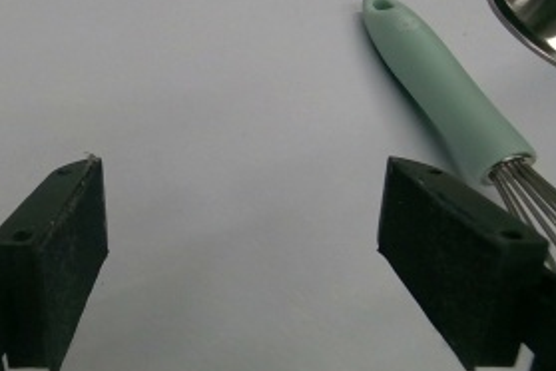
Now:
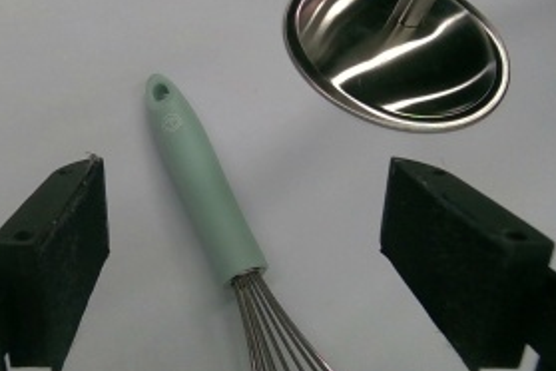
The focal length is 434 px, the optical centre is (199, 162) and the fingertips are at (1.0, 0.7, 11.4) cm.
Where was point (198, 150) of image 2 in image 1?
[437, 50]
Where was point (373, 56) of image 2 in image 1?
out of view
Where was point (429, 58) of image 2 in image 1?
out of view
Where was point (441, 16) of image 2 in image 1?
out of view
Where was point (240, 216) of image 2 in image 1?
[492, 111]
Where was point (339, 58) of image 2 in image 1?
out of view
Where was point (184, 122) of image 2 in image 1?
[419, 25]
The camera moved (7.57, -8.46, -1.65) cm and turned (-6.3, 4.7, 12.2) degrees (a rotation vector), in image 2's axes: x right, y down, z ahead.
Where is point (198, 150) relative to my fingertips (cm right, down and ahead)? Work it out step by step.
Same point in image 1: (437, 50)
Lens distortion: small
With the camera's turn undone = (437, 50) rotated by (6.3, -4.7, -12.2) degrees = (368, -42)
Parallax in y = -42 − 150 = -192 px
Pixels from centre = -42 − 162 = -204 px
Depth = (focal length × move down − pixels from centre × move ahead) / parallax = (434 × (-8.46) − (-204) × (-1.65)) / (-192) = (-3671.64 − 336.6) / (-192) = -4008.24 / (-192) = 20.9 cm
Right of the camera = (x − centre x) × depth / focal length = (198 − 199) × 20.9 / 434 = 0.0 cm
Down from the camera = (y − centre y) × depth / focal length = (150 − 162) × 20.9 / 434 = -0.6 cm
From the fingertips = (right, down, depth) − fingertips = (0.0, -0.6, 20.9) − (1.0, 0.7, 11.4) = (-1.0, -1.3, 9.5) cm
Between the fingers? no
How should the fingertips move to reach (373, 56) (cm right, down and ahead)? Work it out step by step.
Same point in image 1: out of view, so can't triangulate
Estimated depth ≈ 27.2 cm
Right of the camera = (x − centre x) × depth / focal length = (373 − 199) × 27.2 / 434 = 10.9 cm
Down from the camera = (y − centre y) × depth / focal length = (56 − 162) × 27.2 / 434 = -6.6 cm
From the fingertips = (right, down, depth) − fingertips = (10.9, -6.6, 27.2) − (1.0, 0.7, 11.4) = (9.9, -7.3, 15.8) cm
Between the fingers? no
